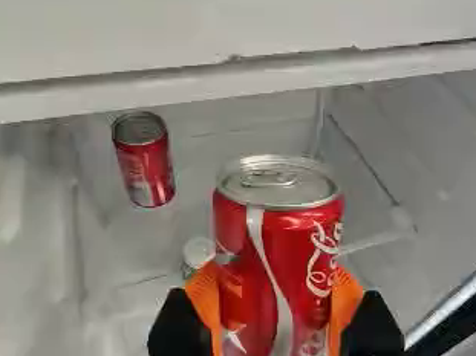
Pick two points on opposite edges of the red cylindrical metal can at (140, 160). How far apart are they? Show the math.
Actual size ≈ 5.1 cm
Endpoints: (120, 165), (169, 153)
Size in pixels = √((169 - 120)² + (165 - 153)²) = 50 px
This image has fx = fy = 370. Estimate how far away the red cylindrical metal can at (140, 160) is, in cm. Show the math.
Distance = focal length × actual size / size in pixels = 370 × 5.1 / 50 = 37.7 cm
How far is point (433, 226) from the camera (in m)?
0.438
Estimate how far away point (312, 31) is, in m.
0.197
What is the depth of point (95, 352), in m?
0.346
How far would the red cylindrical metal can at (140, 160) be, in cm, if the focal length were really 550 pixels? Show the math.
Distance = focal length × actual size / size in pixels = 550 × 5.1 / 50 = 56.1 cm
